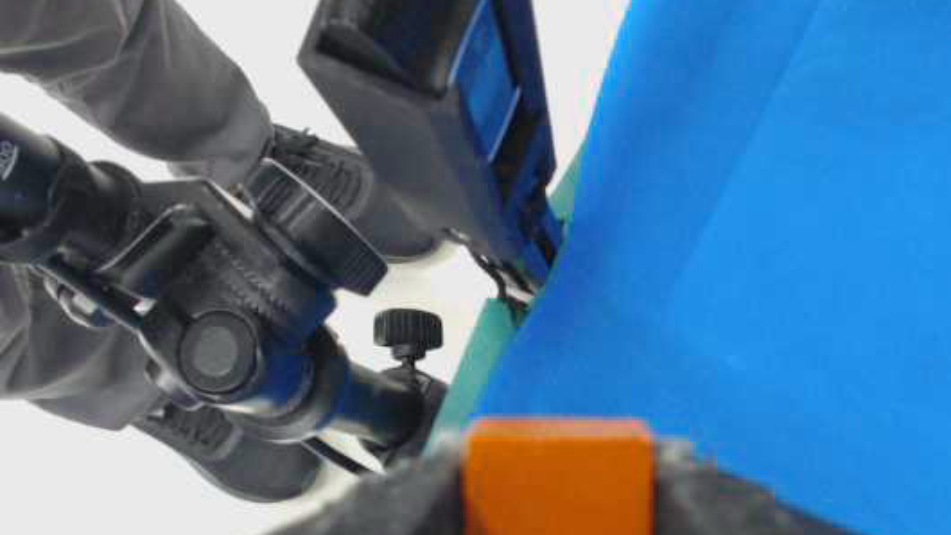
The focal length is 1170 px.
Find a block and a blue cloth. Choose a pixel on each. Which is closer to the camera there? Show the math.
Block: at (557, 489), depth ≈ 14.1 cm
Blue cloth: at (855, 268), depth ≈ 43.0 cm
Comparison: 14.1 < 43.0
Closer: block
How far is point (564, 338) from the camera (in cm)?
41.7
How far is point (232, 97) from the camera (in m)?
1.249
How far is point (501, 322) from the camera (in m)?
0.412
